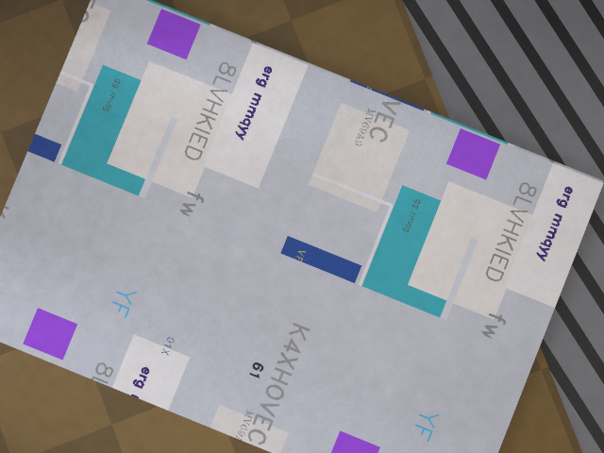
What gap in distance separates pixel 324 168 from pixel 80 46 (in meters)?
0.09

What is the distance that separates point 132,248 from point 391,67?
0.12m

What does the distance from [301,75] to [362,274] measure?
0.231 feet

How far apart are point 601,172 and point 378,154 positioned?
94 millimetres

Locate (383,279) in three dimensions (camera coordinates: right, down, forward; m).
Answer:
(0.027, 0.018, 0.204)

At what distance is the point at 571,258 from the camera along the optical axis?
20.4 centimetres

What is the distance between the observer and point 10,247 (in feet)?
0.67

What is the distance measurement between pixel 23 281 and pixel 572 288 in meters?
0.20

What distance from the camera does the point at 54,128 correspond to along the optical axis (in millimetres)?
205

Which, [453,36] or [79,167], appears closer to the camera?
[79,167]

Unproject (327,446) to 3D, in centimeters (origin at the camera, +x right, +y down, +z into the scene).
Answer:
(0.9, 7.4, 20.2)

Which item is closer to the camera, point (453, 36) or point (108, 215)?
point (108, 215)

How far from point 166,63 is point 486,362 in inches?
5.82

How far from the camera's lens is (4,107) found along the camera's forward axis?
0.760 feet

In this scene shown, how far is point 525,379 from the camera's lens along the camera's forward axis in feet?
0.67

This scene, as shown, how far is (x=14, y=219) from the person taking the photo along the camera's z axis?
0.670ft

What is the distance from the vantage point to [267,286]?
204 millimetres

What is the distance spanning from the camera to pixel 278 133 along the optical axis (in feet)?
0.67

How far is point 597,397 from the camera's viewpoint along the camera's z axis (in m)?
0.23

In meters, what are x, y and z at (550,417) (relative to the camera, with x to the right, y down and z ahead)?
(0.094, 0.072, 0.228)
